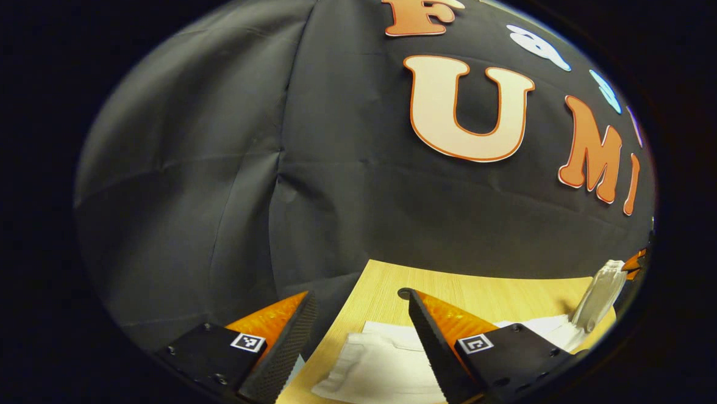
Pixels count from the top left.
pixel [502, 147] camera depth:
351 mm
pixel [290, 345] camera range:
73 mm
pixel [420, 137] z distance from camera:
426 mm
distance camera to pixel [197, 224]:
292 mm
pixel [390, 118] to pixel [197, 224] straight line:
512 mm
